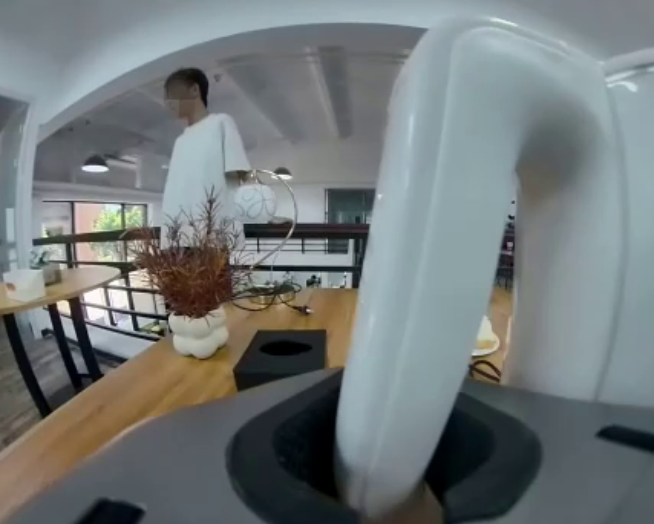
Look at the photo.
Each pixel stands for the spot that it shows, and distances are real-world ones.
point-to-point distance the point at (293,91)–the point at (277,316): 183in
point-to-point distance the point at (279,134)–the point at (304,360): 253in
point-to-point distance the point at (209,370)–the point at (270,78): 179in
the point at (279,134) minus the point at (270,78) depth: 87in
the point at (293,91) depth value: 150in
the point at (277,316) vs the point at (209,370) nearer: the point at (209,370)
the point at (304,360) compared to the point at (202,173), nearer: the point at (304,360)
